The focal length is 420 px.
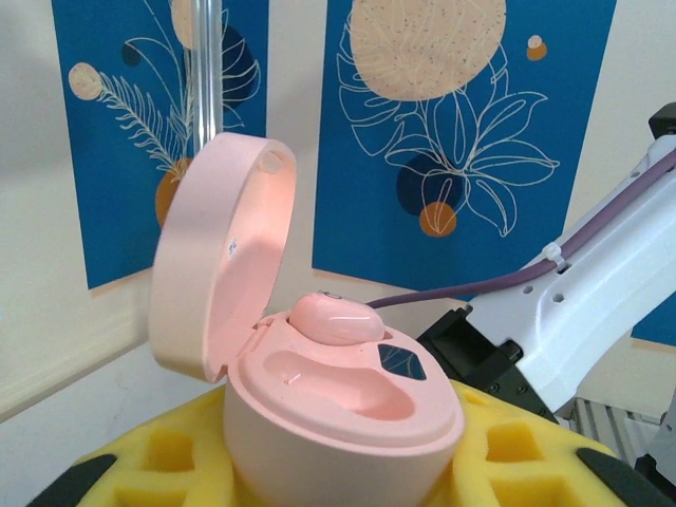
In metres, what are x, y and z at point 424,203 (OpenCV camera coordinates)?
(0.143, -0.081, 0.701)

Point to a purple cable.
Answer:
(475,285)

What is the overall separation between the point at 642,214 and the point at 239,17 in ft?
2.468

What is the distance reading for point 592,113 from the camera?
580 mm

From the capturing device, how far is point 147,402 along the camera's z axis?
1.950 feet

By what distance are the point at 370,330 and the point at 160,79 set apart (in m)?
0.766

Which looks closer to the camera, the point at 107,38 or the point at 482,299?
the point at 482,299

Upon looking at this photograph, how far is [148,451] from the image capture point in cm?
6.7

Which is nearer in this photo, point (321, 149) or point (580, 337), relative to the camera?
point (580, 337)

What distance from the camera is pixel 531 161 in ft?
2.044

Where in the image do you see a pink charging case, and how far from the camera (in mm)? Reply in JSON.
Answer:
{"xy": [338, 433], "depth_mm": 53}

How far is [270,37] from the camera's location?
738 mm

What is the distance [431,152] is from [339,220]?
8.05 inches

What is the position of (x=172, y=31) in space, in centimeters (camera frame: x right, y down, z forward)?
(-28.9, -38.3, 71.5)

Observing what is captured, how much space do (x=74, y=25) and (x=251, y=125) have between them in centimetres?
31.1

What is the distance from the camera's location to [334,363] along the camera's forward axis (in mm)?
69

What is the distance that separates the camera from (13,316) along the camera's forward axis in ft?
1.809

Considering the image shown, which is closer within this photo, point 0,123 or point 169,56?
point 0,123

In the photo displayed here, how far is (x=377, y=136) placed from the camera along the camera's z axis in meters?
0.706
